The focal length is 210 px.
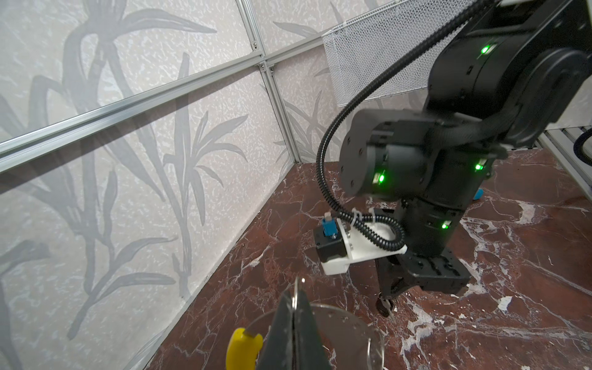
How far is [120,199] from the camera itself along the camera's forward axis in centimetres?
40.5

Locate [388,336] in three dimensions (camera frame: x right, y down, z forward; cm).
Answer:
(13.9, 21.3, 31.0)

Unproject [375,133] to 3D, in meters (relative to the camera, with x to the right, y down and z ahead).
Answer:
(0.061, -0.036, 0.157)

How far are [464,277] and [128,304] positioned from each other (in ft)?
1.83

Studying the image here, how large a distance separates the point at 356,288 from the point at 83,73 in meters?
0.60

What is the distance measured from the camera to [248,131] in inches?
27.72

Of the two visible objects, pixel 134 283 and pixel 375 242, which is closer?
pixel 375 242

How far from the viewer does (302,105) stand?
78.4 cm

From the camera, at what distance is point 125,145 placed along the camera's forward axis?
1.352 ft

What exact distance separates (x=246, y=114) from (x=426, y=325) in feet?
2.20

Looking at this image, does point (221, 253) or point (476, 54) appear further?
point (221, 253)

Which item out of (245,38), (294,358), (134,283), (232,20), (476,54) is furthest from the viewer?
(245,38)

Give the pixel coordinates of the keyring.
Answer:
[374, 339]

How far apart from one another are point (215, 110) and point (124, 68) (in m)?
0.22

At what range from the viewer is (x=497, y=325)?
0.28m

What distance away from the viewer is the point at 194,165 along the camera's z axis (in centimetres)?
53.7

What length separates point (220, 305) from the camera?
44.6 centimetres

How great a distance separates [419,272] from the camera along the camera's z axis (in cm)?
19.9
